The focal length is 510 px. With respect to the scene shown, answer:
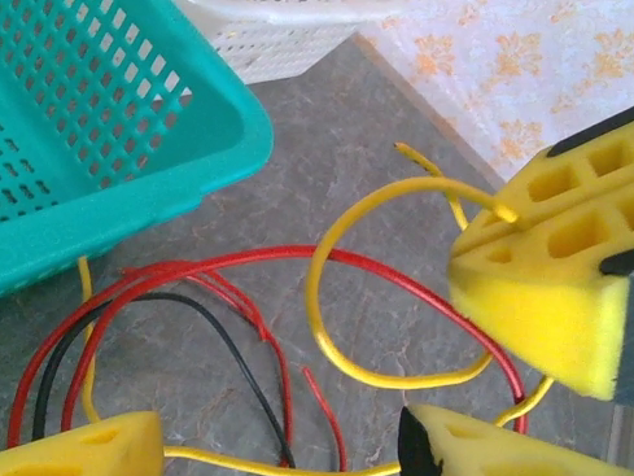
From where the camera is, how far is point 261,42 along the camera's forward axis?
0.32m

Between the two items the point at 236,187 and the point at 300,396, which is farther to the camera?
the point at 236,187

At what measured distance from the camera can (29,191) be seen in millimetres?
248

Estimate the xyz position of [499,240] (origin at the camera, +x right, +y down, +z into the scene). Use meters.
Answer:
(0.040, 0.001, 0.117)

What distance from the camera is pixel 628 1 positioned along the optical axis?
51.6cm

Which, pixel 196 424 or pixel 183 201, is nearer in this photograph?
pixel 183 201

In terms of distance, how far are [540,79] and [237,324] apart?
46.9cm

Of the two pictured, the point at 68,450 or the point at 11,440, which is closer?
the point at 68,450

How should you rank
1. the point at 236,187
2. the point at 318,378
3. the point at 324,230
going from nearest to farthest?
the point at 318,378 → the point at 236,187 → the point at 324,230

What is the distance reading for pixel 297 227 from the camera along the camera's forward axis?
354 mm

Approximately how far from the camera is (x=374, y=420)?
294 millimetres

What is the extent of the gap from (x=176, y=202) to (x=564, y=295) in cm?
11.2

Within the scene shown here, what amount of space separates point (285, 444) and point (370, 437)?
0.06 metres

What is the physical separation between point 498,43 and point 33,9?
0.49 m

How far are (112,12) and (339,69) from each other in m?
0.34

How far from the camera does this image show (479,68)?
604 millimetres

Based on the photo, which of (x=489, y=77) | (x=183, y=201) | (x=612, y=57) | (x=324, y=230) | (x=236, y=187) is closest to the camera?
(x=183, y=201)

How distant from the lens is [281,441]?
0.25 m

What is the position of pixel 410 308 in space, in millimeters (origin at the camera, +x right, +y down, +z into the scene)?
(66, 50, 373)

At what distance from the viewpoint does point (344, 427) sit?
279 millimetres

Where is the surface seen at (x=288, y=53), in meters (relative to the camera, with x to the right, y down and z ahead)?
(-0.022, -0.137, 0.381)

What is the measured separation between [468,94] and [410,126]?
11.8cm

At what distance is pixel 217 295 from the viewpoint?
11.08 inches
